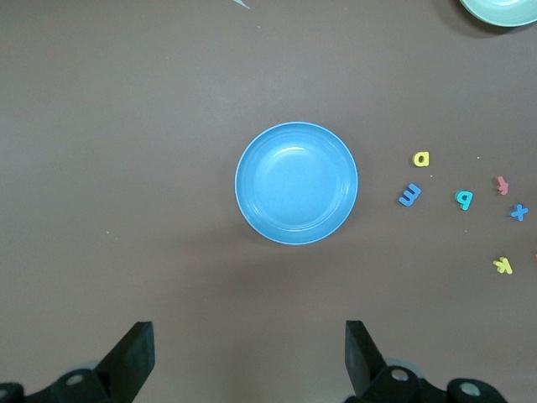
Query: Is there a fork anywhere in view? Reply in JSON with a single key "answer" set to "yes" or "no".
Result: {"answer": "no"}
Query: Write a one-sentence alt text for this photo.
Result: A round blue plate and several small colorful letters lie on a plain grayish-brown surface, with dark gripper fingers at the bottom edge.
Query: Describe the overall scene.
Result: The camera looks down at a plain grayish-brown surface with a round blue plate near the middle. Small colorful letter shapes are scattered on the right side, and part of a pale green-blue dish shows in the top right corner. Two black gripper fingers reach in from the bottom edge.
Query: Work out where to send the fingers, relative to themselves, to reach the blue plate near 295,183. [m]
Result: right by 0.050 metres / up by 0.065 metres / forward by 0.381 metres
